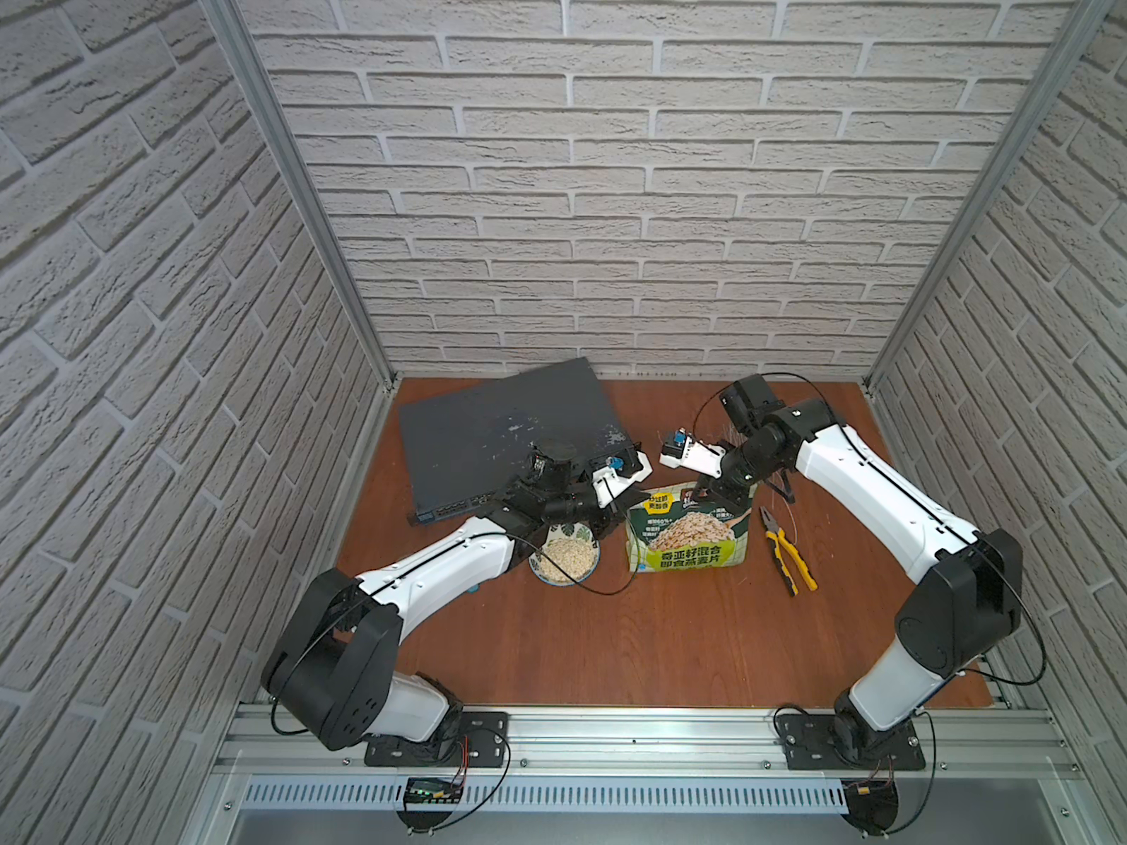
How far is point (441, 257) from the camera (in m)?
1.028
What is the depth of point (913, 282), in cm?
106.5
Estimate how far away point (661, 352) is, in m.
1.222
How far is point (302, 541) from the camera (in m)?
0.943
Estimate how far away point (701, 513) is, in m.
0.844
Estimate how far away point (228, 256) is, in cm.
74.1
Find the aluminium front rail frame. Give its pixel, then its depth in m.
(328, 749), 0.422 m
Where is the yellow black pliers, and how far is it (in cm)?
(777, 538), 95.4 cm
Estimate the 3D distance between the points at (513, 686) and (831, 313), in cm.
97.4
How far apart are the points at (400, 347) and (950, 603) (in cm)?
114.6
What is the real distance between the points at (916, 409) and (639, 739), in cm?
87.6
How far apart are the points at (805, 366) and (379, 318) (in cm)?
100.2
